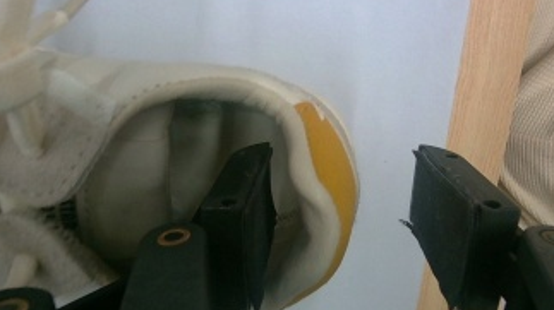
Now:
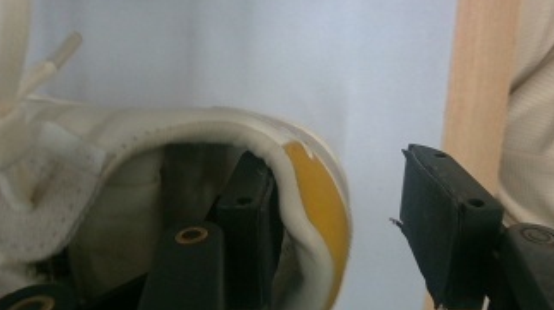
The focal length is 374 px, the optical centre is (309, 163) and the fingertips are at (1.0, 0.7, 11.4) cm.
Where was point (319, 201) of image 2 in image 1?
[329, 163]
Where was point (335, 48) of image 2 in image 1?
[348, 14]
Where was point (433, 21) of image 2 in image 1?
out of view
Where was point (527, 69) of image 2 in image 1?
[541, 50]
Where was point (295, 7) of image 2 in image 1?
out of view
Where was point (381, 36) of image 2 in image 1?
[396, 4]
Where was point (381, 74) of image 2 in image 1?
[394, 43]
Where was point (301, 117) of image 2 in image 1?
[311, 79]
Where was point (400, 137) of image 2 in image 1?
[409, 109]
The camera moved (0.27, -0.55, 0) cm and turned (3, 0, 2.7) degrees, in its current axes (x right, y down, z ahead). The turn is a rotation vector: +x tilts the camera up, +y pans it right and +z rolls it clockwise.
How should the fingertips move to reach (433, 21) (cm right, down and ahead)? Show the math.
In image 1: out of view, so can't triangulate
Depth: about 14.4 cm
Right of the camera = (x - centre x) * depth / focal length = (433 - 309) * 14.4 / 374 = 4.8 cm
Down from the camera = (y - centre y) * depth / focal length = (21 - 163) * 14.4 / 374 = -5.5 cm
From the fingertips = (right, down, depth) - fingertips = (4.8, -5.5, 14.4) - (1.0, 0.7, 11.4) = (3.8, -6.2, 3.0) cm
Is that point where the fingertips would close? no
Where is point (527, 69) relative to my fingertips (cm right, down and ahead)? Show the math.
In image 1: (541, 50)
Lens distortion: small
With the camera's turn undone = (541, 50) rotated by (-3, 0, -2.7) degrees = (532, 60)
Shift in y = 60 - 69 = -9 px, too small to triangulate
Depth: about 24.5 cm
Right of the camera: about 14.5 cm
Down from the camera: about -6.2 cm
From the fingertips = (right, down, depth) - fingertips = (14.5, -6.2, 24.5) - (1.0, 0.7, 11.4) = (13.5, -6.9, 13.1) cm
Is that point where the fingertips would close? no
